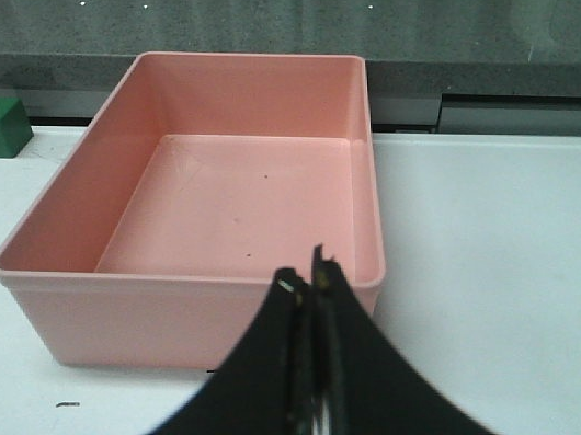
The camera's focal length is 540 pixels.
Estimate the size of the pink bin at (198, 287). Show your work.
Physical span: about 23.8 cm
Opposite edges: (31, 208), (379, 215)
Span in pixels = sqrt((379 - 31)^2 + (215 - 208)^2) = 348 px
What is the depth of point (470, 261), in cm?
46.8
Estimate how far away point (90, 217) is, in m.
0.45
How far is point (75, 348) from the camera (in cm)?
37.1
